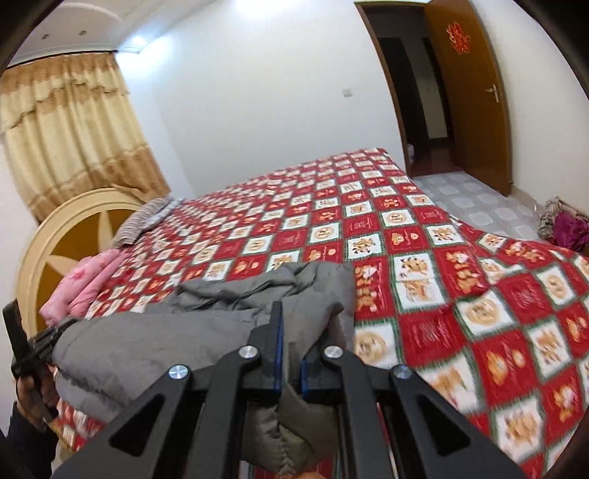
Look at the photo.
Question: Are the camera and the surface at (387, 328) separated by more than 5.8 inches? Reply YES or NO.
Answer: YES.

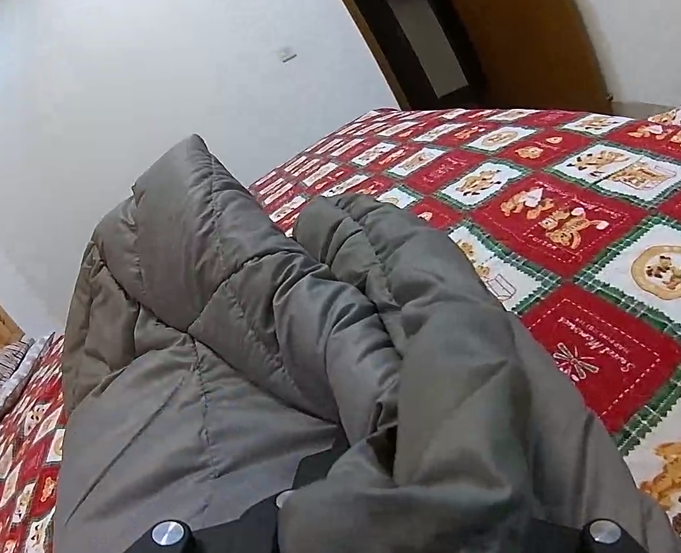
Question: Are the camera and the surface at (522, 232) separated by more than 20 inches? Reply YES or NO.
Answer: NO.

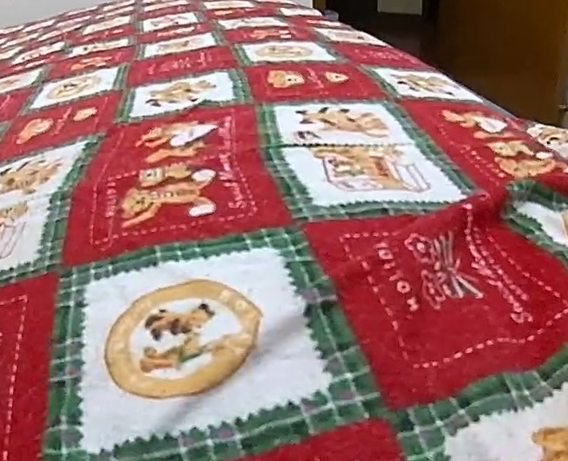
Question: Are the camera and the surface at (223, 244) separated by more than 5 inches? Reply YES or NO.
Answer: YES.

